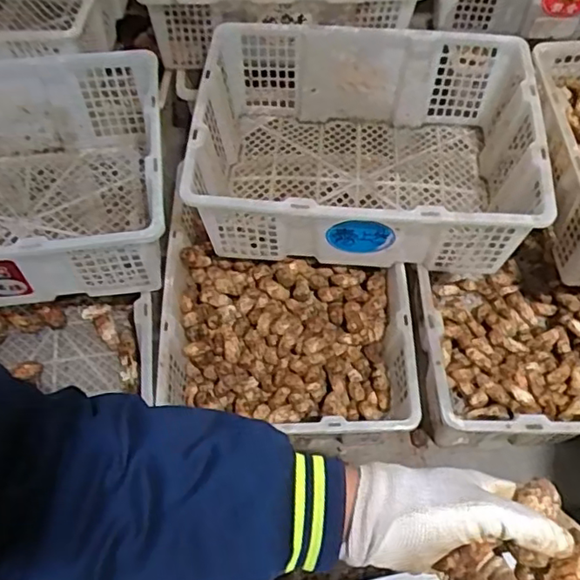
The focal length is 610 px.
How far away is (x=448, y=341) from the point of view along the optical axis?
1.030m

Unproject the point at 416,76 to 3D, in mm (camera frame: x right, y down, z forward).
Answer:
(212, -357, 1022)

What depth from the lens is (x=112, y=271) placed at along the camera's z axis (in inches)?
33.68

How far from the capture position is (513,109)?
0.925 metres

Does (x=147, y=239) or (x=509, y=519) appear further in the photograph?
(x=147, y=239)

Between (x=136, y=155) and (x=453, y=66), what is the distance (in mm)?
558

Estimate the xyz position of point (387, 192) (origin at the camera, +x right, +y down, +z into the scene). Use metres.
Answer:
(0.159, -0.159, 1.001)

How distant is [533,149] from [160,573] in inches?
28.11

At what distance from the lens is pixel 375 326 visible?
0.956 meters

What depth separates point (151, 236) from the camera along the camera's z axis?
765 millimetres

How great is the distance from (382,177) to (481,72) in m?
0.241

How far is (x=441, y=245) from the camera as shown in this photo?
874mm

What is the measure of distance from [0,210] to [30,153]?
12.0cm

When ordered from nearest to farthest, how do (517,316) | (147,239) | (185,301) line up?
(147,239) → (185,301) → (517,316)

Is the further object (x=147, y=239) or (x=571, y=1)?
(x=571, y=1)

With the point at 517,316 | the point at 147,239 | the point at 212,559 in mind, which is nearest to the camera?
the point at 212,559

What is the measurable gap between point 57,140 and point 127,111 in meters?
0.135

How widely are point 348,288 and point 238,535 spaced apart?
644mm

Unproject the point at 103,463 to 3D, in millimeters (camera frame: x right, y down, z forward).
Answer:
(-112, 104, 366)

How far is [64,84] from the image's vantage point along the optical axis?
970 mm

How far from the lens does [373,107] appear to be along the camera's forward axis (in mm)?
1082

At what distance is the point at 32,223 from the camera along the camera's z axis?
981mm

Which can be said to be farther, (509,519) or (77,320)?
(77,320)
